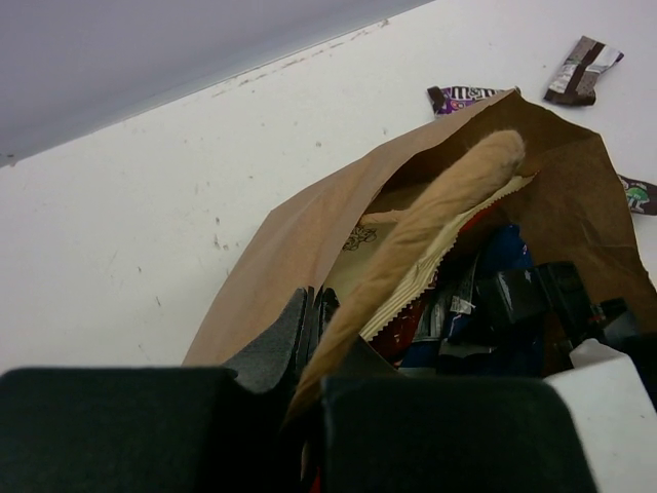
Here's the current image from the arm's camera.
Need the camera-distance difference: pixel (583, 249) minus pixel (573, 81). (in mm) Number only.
-317

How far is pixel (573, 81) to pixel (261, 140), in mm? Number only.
426

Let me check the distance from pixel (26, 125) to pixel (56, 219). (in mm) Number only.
154

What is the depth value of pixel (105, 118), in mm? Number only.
558

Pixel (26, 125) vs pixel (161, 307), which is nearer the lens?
pixel (161, 307)

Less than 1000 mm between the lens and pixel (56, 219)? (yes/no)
Yes

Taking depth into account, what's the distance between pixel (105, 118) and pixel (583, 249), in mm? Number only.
602

